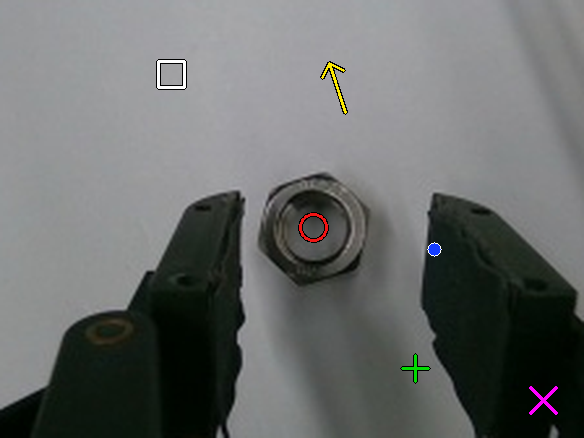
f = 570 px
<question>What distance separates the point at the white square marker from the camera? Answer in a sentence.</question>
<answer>It's about 13.8 cm away.</answer>
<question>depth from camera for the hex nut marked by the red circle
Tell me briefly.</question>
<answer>Looks like 12.8 cm.</answer>
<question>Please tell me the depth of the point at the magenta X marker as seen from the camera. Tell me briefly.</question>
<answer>Depth: 7.4 cm.</answer>
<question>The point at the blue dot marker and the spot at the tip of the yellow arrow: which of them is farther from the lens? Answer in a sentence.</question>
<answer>The spot at the tip of the yellow arrow is further.</answer>
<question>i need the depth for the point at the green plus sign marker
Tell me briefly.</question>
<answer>About 12.2 cm from the camera.</answer>
